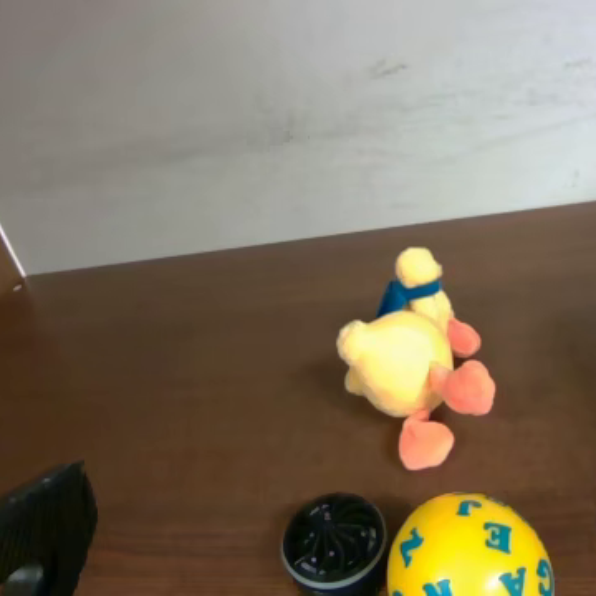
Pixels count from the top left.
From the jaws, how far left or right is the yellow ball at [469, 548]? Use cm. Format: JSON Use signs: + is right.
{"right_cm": 4.7}
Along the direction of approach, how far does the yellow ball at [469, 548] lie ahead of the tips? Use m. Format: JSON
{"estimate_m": 0.074}
